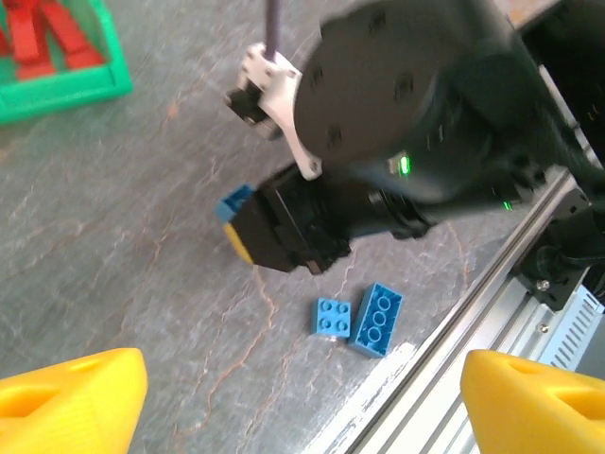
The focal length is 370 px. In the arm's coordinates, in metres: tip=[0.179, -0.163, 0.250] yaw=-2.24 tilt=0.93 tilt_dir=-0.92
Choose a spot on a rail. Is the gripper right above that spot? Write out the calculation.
Rail: at (454, 359)
Going straight down, the gripper lands at: (214, 389)
Error right in the picture ≈ 0.235 m
Error up in the picture ≈ 0.028 m
Picture right, in the arm's axes = (cos(yaw), sin(yaw)) = (cos(-2.24), sin(-2.24)) = (-0.620, -0.784)
Picture up, in the arm's axes = (-sin(yaw), cos(yaw)) = (0.784, -0.620)
Move = error right × picture right + error up × picture up = 0.235 × (-0.620, -0.784) + 0.028 × (0.784, -0.620) = (-0.124, -0.202) m
New position = tip + move = (0.179, -0.163) + (-0.124, -0.202) = (0.055, -0.365) m
Length of the move = √((-0.124)² + (-0.202)²) = 0.237 m
Lined up (within 0.02 m)? 0.237 ≥ 0.02, so no
